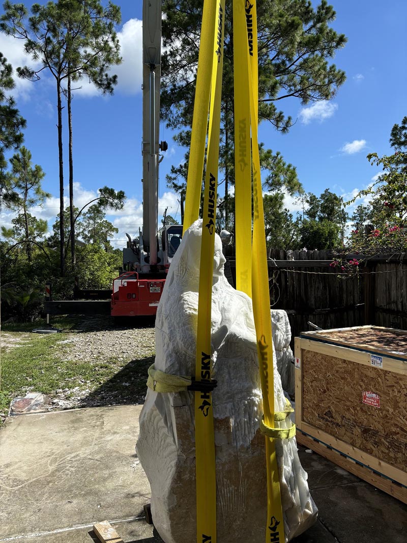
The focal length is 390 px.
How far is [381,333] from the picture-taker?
4.00 m

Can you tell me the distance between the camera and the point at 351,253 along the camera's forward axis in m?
5.37

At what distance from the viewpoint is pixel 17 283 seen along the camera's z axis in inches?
663

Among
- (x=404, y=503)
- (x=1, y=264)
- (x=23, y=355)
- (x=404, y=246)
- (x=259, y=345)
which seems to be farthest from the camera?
(x=1, y=264)

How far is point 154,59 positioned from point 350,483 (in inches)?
300

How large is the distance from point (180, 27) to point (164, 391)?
12.7 meters

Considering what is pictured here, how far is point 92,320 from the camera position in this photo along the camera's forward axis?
43.1 ft

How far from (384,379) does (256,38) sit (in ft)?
8.73

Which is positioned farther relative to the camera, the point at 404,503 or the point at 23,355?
the point at 23,355

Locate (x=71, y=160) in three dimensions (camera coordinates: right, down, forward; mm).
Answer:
(-6253, -5253, 18625)

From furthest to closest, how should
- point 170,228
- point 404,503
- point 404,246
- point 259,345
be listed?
point 170,228, point 404,246, point 404,503, point 259,345

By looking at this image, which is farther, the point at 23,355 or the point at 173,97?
the point at 173,97

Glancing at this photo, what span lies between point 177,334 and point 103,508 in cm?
206

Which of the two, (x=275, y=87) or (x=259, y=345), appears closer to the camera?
(x=259, y=345)

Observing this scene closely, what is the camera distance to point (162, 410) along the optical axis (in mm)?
2012

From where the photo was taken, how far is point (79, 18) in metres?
17.4

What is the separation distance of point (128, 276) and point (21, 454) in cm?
722

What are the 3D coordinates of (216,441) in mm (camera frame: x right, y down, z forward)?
(67, 844, 1954)

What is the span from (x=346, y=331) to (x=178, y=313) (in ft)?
8.95

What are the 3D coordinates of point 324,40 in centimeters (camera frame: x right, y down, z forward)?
(421, -802, 1366)

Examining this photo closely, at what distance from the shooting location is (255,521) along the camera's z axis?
2037 millimetres

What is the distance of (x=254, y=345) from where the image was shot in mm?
2043

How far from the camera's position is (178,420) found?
6.30 feet
